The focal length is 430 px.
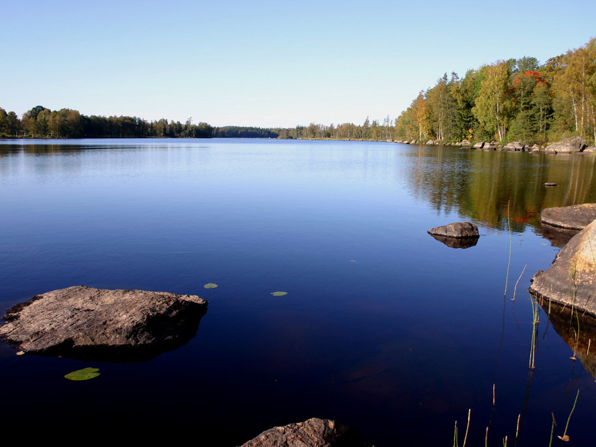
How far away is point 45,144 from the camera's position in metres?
77.0

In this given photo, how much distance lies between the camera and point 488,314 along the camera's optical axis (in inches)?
287

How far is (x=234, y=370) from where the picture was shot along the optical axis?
5.51 m

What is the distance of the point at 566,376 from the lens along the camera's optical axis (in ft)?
18.0

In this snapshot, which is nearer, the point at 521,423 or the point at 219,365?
the point at 521,423

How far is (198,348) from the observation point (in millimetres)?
6101

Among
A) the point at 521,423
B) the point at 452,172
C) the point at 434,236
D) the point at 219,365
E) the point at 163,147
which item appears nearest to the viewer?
the point at 521,423

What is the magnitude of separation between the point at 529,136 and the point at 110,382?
72.1 meters

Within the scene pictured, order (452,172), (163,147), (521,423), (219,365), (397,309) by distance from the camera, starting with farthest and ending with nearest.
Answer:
(163,147), (452,172), (397,309), (219,365), (521,423)

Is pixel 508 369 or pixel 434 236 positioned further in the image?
pixel 434 236

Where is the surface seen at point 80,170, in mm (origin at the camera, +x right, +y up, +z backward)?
(-14916, 3631, -29419)

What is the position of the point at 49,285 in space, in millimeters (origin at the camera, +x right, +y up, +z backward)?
(-4661, -1173, -8046)

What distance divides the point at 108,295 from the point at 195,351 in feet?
6.18

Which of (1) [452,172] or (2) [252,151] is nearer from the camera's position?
(1) [452,172]

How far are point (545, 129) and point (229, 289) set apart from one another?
231ft

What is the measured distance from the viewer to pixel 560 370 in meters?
5.63

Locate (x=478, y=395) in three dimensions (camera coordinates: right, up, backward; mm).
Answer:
(2121, -2028, -5081)

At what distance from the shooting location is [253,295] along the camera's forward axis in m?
7.85

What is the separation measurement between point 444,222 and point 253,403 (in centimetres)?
1102

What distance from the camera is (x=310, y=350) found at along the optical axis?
5982mm

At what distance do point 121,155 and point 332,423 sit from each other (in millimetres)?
48990

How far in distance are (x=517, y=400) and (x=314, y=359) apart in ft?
8.08

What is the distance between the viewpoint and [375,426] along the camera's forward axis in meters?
4.50
